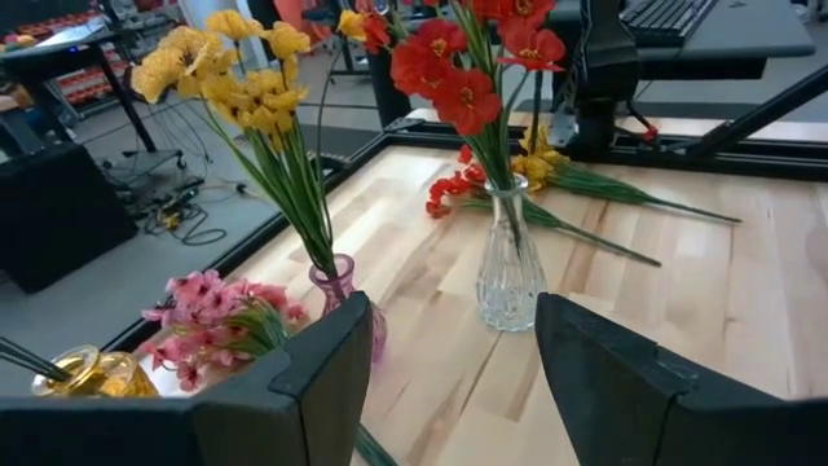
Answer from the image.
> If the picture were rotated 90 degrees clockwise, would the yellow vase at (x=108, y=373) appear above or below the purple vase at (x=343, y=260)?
above
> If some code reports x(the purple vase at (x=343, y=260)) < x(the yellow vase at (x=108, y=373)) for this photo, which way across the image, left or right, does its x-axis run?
left
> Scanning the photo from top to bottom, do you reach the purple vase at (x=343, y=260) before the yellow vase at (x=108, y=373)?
yes
